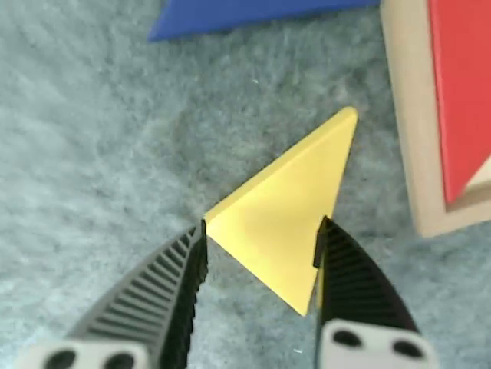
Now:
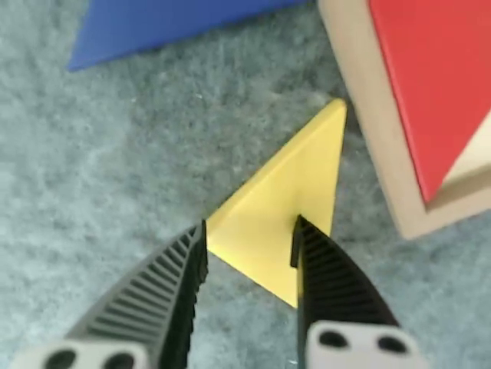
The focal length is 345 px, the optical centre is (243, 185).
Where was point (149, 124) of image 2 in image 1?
[204, 103]
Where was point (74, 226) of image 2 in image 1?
[114, 195]
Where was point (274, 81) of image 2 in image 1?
[326, 76]
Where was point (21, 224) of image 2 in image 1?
[63, 188]
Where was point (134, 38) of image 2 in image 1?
[214, 19]
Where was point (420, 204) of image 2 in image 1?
[441, 205]
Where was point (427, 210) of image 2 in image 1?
[447, 211]
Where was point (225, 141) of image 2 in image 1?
[272, 127]
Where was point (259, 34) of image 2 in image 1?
[322, 30]
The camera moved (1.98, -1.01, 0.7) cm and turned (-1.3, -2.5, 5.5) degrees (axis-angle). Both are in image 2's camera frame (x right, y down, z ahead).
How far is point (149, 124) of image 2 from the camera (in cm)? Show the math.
Same point in image 1: (204, 103)
Lens distortion: small
Without the rotation = (204, 103) rotated by (1.3, 2.5, -5.5) degrees = (211, 98)
Parallax in x = 211 - 149 = 62 px
Pixels from centre = 211 - 243 = -32 px
Depth = (focal length * move right - pixels from centre * move ahead) / parallax = (345 * 1.98 - (-32) * 0.7) / 62 = (683.1 - (-22.4)) / 62 = 705.5 / 62 = 11.4 cm
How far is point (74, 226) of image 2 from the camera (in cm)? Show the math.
Same point in image 1: (114, 195)
Lens distortion: small
Without the rotation = (114, 195) rotated by (1.3, 2.5, -5.5) degrees = (132, 198)
Parallax in x = 132 - 74 = 58 px
Pixels from centre = 132 - 243 = -111 px
Depth = (focal length * move right - pixels from centre * move ahead) / parallax = (345 * 1.98 - (-111) * 0.7) / 58 = (683.1 - (-77.7)) / 58 = 760.8 / 58 = 13.1 cm
